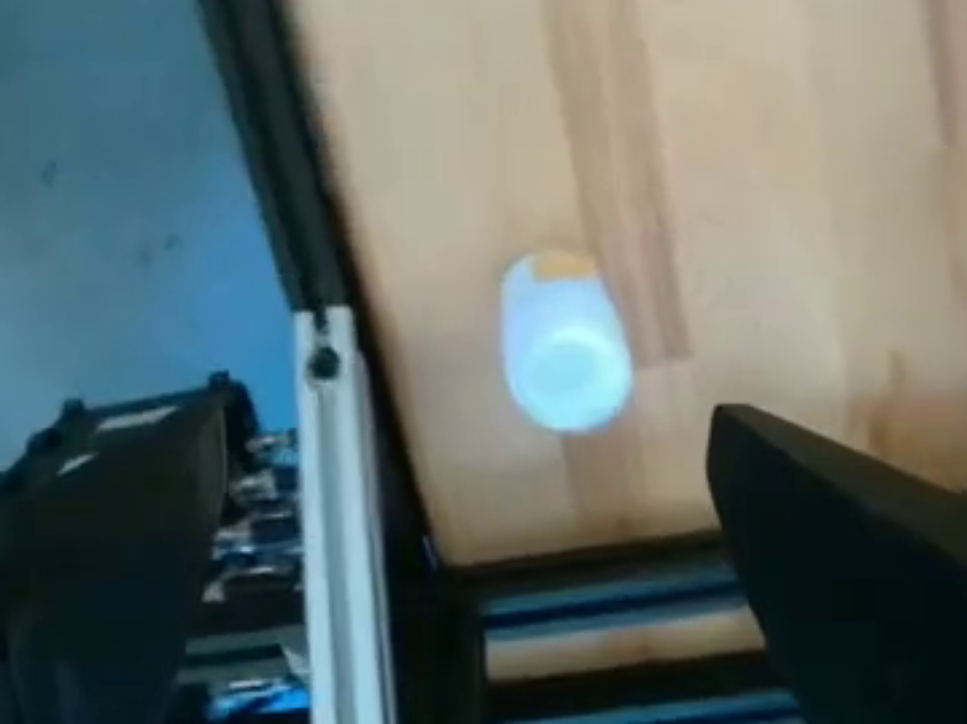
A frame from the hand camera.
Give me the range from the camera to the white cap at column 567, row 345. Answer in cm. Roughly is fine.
Approx. 22 cm
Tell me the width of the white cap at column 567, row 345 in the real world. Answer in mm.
Approx. 31 mm
